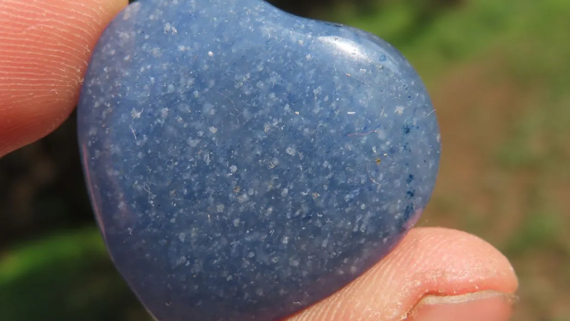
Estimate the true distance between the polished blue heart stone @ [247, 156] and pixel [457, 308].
0.022 m
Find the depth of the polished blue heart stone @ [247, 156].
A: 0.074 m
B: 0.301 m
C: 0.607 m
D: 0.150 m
A: 0.074 m
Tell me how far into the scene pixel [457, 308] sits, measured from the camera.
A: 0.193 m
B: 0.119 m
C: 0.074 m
C: 0.074 m
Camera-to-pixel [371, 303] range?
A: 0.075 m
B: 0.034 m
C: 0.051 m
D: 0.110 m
A: 0.075 m
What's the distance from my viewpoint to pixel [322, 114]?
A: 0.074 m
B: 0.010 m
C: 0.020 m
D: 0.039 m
A: 0.074 m
